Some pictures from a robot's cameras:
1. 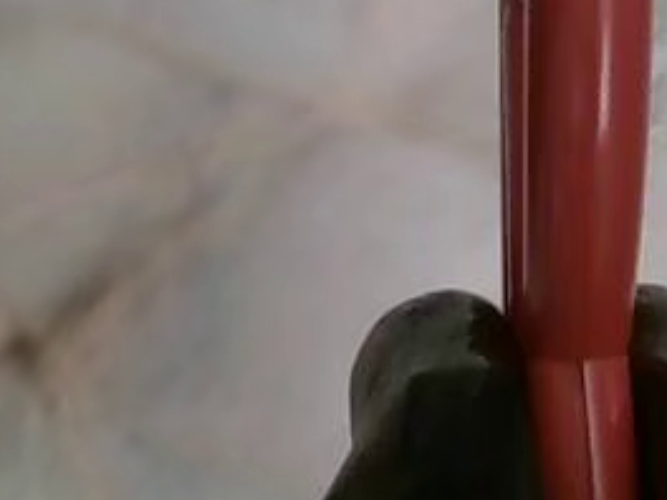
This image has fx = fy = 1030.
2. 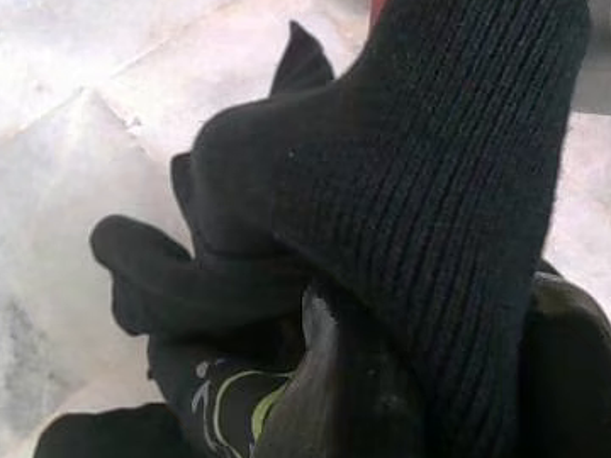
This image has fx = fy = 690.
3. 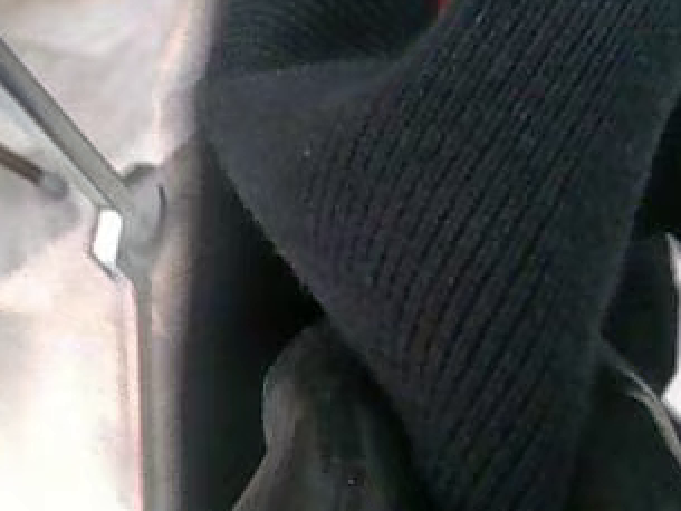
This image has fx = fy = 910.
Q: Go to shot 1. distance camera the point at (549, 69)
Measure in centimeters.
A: 7.2
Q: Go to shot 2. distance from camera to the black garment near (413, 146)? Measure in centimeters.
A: 6.6
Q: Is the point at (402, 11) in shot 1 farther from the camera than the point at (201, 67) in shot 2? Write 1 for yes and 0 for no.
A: 0
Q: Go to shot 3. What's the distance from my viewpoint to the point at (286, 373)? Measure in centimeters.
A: 7.5
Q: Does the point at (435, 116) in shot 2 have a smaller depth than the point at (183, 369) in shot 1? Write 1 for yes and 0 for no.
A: 1
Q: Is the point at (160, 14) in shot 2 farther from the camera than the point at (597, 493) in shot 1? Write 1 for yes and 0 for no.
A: 1
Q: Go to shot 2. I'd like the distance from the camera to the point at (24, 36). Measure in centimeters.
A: 77.9
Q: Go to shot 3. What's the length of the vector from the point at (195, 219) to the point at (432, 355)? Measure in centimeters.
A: 5.0
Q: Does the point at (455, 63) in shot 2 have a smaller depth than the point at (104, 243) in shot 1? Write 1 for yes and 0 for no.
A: 1
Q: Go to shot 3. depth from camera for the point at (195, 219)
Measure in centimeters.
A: 10.5
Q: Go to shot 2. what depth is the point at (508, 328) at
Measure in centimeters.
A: 6.2
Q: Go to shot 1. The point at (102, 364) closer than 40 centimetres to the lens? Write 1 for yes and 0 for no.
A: 0
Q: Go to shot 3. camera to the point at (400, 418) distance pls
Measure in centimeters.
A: 6.5
